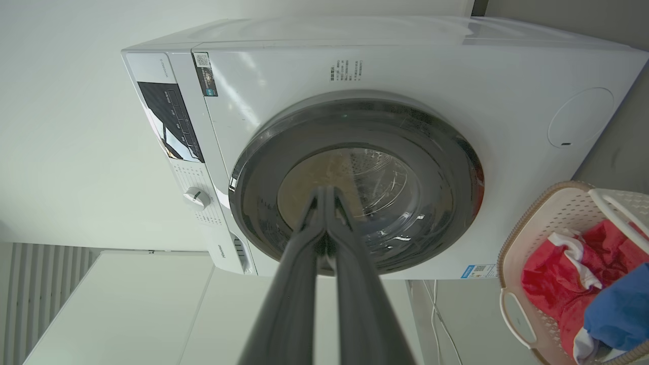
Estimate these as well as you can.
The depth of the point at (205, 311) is 47.6 inches.
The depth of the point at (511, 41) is 13.9 inches.
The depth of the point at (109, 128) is 41.1 inches.
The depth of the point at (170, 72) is 15.0 inches.
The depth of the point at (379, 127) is 14.7 inches.
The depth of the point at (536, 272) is 18.9 inches.
